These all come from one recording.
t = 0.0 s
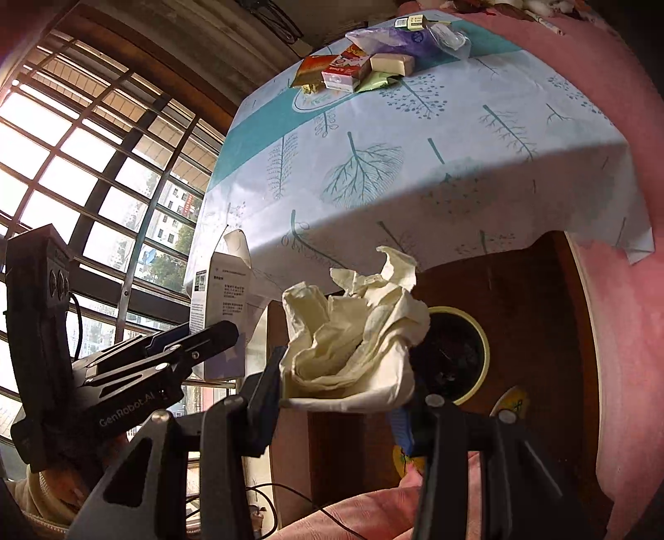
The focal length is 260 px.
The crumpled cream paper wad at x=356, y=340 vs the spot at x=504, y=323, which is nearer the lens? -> The crumpled cream paper wad at x=356, y=340.
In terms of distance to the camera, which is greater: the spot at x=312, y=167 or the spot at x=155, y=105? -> The spot at x=155, y=105.
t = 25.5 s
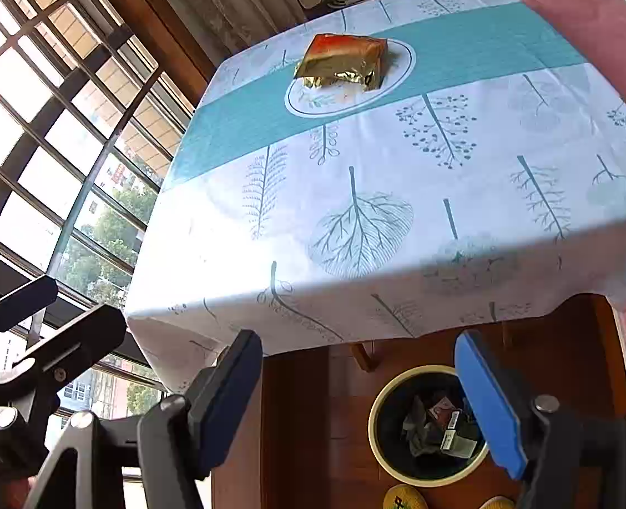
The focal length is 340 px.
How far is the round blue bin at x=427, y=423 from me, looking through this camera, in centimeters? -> 66.2 cm.
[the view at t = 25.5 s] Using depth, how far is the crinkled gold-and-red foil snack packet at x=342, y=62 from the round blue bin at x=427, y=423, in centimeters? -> 72.2 cm.
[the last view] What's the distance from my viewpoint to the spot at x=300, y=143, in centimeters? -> 40.3 cm.
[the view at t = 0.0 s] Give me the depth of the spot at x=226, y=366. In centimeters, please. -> 16.5 cm.
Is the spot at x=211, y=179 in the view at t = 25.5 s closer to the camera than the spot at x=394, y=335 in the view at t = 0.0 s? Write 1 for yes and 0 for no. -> 0
